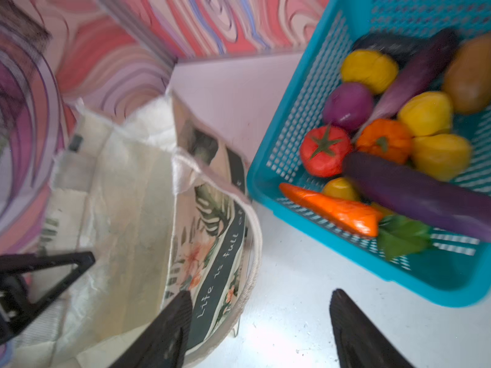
Prompt: If the picture were mirrored horizontally, on which side of the eggplant at column 449, row 207 would the tomato at column 324, row 148 show up, right or left?
Response: Right.

Prompt: With one ping from a sonar on the camera, would it pick up the echo off the eggplant at column 449, row 207 before the one off the tomato at column 324, row 148?
Response: Yes.

Prompt: Which word wrongly describes where the eggplant at column 449, row 207 is relative to the tomato at column 324, row 148, right or left?
Response: Left.

Prompt: Suppose a cable pulls the eggplant at column 449, row 207 and the tomato at column 324, row 148 toward the lens at the same speed. Does the eggplant at column 449, row 207 arrive first?
Response: Yes.

